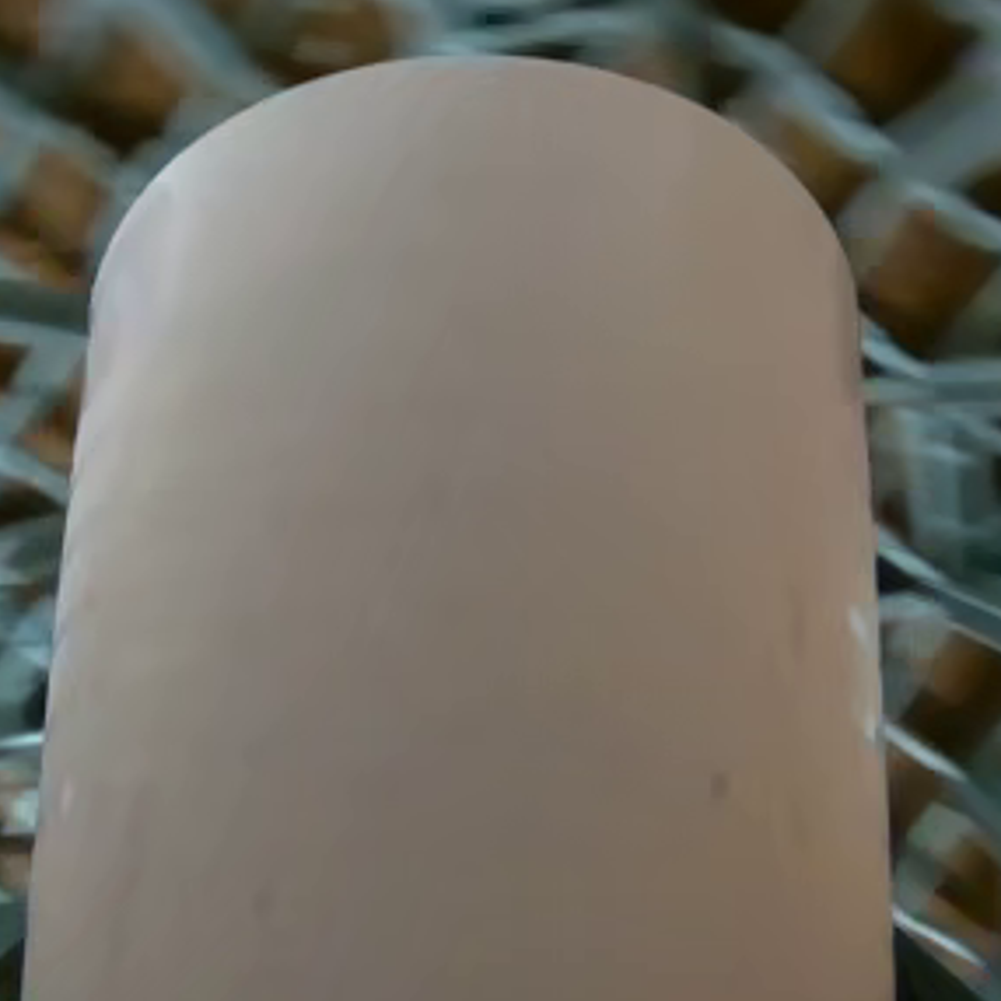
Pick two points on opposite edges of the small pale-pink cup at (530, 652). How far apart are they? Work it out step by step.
Real size ≈ 6.5 cm
Edge pixels: (57, 652), (876, 652)
Size in the image = 876 − 57 = 819 px
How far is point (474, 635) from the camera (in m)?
0.073
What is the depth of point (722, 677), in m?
0.078
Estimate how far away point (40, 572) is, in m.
0.311
